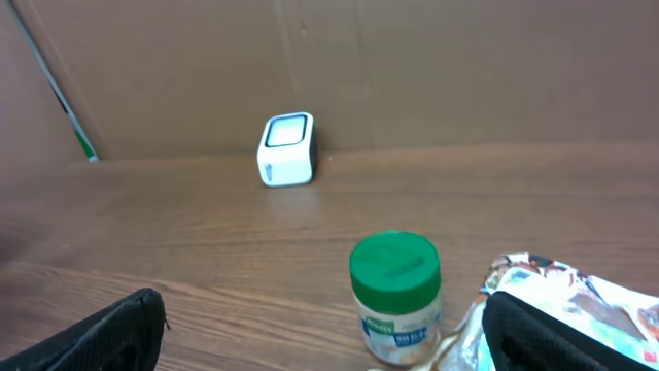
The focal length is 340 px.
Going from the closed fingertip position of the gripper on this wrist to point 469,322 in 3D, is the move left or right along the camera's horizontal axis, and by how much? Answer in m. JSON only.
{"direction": "right", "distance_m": 0.114}

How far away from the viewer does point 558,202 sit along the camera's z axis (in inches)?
15.51

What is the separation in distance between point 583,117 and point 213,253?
570 mm

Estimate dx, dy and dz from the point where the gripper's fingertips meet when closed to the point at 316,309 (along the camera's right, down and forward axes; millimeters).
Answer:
(-9, 86, 226)

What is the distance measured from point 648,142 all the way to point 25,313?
849 mm

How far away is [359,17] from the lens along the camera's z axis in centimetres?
53.6

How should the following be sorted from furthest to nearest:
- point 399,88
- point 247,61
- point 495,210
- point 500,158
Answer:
1. point 247,61
2. point 399,88
3. point 500,158
4. point 495,210

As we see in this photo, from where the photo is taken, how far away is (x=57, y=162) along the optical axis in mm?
976

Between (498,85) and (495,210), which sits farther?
(498,85)

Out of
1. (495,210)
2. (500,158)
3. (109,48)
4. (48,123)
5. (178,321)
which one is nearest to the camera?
(178,321)

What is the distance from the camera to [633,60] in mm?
446

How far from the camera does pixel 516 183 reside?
446 mm

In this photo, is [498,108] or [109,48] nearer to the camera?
[498,108]

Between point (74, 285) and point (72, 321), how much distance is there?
0.072 metres

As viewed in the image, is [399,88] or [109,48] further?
[109,48]

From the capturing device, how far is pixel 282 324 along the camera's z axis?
313mm

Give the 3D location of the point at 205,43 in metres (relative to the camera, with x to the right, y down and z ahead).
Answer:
(-0.239, -0.277, 0.656)

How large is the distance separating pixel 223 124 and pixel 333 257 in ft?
1.552

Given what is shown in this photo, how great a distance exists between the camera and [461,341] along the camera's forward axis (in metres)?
0.253

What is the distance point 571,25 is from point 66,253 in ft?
2.623

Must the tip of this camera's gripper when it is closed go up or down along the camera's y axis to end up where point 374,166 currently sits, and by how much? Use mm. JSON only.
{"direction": "up", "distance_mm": 65}

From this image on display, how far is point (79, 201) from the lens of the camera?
2.240 feet

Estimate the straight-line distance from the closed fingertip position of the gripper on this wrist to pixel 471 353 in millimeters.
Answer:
194

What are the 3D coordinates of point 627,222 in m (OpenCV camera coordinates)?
(0.313, 0.040, 0.344)

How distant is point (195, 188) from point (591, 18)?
0.671m

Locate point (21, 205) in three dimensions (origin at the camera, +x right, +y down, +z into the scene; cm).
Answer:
(-66.7, 4.7, 72.3)

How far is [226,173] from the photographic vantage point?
666 millimetres
